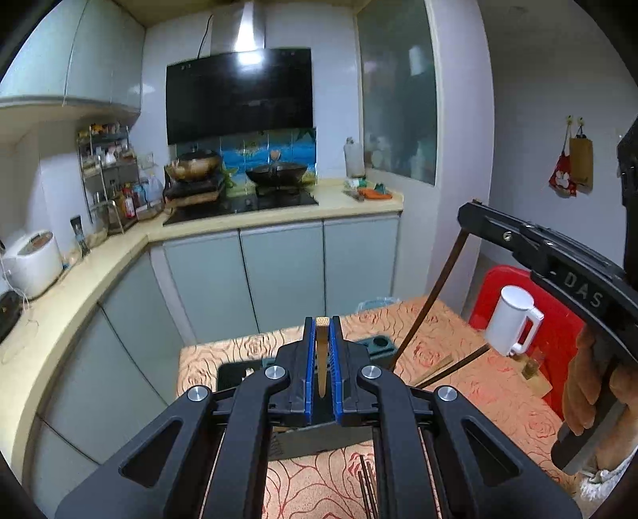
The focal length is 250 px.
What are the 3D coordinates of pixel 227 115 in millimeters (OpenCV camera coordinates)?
(-498, -824, 1104)

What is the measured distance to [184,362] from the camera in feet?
1.455

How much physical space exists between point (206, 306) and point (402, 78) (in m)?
1.459

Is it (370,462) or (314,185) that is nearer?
(370,462)

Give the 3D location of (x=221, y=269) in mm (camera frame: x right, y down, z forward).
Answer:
(-440, 18, 1057)

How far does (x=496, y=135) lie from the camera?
1.517 meters

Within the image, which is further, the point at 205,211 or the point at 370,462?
the point at 205,211

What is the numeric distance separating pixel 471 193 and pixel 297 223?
30.00 inches

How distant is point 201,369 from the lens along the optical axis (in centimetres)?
43.3

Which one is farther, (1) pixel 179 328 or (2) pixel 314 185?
(2) pixel 314 185

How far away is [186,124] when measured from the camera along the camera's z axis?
1061mm

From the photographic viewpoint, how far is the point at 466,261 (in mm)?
1001

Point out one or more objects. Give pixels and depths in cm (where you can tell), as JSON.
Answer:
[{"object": "dark chopstick", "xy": [437, 287]}, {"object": "light wooden chopstick", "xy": [321, 359]}, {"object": "dark utensil holder", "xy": [379, 343], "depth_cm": 28.9}, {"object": "table", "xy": [478, 391], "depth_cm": 34.5}, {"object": "red chair", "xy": [558, 319]}, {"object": "white jug", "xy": [514, 319], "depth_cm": 59.2}]

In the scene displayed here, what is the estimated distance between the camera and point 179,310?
1102 millimetres

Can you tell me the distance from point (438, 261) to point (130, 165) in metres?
1.752

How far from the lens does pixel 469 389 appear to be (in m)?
0.355

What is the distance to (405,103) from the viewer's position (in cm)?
89.3

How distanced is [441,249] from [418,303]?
0.450 meters
